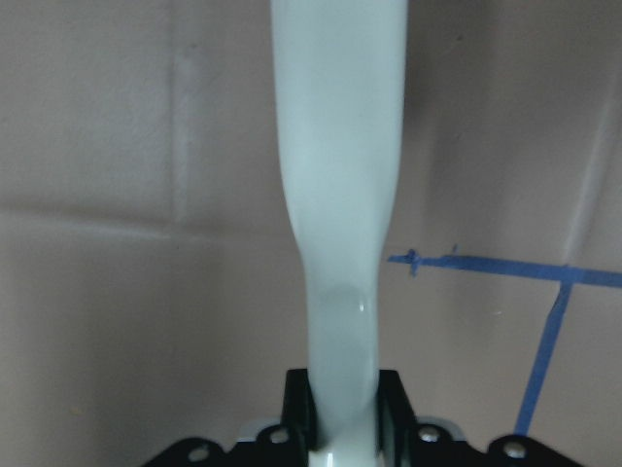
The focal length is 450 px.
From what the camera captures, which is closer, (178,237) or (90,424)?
(178,237)

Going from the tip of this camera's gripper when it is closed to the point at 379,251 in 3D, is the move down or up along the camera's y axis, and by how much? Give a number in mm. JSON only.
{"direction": "up", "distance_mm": 52}

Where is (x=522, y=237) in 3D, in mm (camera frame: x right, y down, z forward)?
(128, 2, 276)

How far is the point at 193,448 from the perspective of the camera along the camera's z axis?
106 millimetres

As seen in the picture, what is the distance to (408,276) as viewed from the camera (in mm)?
287

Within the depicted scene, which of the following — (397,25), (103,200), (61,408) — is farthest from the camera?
(61,408)

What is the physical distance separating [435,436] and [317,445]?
30mm

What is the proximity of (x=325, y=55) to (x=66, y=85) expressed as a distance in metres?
0.20

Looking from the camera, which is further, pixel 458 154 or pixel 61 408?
pixel 61 408

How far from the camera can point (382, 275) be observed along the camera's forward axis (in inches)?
11.32

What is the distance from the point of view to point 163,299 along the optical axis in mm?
299

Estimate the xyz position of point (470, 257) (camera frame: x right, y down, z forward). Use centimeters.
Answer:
(9.8, 1.4, 28.1)

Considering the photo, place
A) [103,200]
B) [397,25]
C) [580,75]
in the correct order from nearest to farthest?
[397,25], [580,75], [103,200]

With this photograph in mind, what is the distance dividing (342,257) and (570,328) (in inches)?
8.72

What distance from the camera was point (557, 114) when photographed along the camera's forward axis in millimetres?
254

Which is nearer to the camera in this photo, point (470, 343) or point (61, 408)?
point (470, 343)

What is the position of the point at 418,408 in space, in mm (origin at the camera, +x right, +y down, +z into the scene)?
(73, 120, 314)

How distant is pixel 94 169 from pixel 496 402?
0.30 metres

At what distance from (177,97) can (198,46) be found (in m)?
0.03

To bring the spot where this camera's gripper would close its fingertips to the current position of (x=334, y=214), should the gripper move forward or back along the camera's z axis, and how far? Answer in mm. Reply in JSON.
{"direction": "back", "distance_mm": 19}

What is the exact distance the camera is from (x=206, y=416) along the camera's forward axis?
1.066 feet

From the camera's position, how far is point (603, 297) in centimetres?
28.4

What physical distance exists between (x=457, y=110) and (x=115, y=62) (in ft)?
0.65

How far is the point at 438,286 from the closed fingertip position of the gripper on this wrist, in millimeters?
146

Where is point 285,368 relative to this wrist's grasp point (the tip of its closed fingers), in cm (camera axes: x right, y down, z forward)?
(-3.2, 3.4, 15.0)

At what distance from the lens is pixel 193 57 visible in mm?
255

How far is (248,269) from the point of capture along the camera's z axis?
290 millimetres
